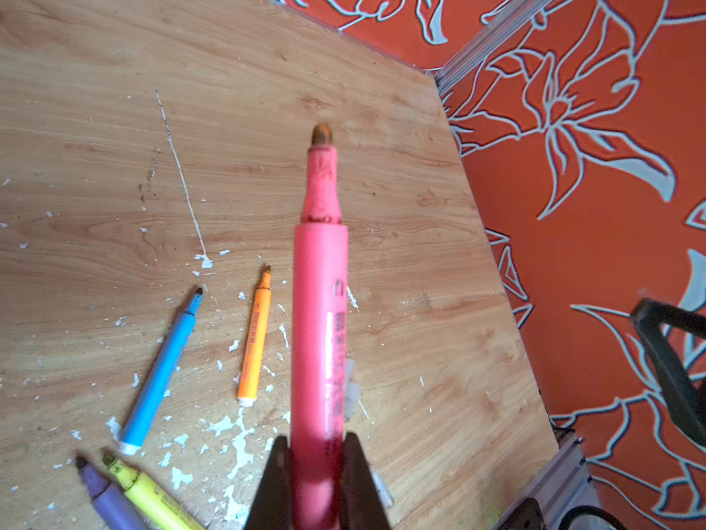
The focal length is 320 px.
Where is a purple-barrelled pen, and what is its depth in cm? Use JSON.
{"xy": [112, 504], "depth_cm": 20.4}
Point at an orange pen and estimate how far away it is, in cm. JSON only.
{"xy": [247, 394], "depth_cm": 27.2}
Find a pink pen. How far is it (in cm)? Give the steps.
Position in the image: (322, 236)
Edge pixels: (292, 343), (345, 344)
Apparent size = sqrt((345 - 292)^2 + (344 - 343)^2) = 53 px
True size: about 1.4 cm
Depth = focal length * true size / apparent size = 320 * 1.4 / 53 = 8.5 cm
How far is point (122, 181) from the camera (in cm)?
27.6
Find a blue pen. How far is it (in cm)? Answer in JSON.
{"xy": [140, 420], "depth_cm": 22.5}
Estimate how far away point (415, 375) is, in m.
0.402
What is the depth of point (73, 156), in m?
0.261
